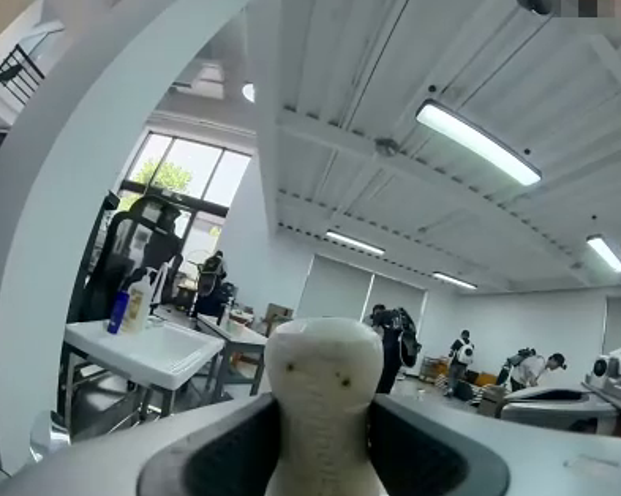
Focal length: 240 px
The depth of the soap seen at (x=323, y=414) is 0.08 meters.
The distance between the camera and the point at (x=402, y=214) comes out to 3.52 meters.
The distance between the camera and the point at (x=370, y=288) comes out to 5.78 meters.
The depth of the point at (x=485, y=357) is 4.33 meters.
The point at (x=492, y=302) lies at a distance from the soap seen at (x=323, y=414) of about 6.45 meters.
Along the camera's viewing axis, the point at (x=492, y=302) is 4.74 meters out.
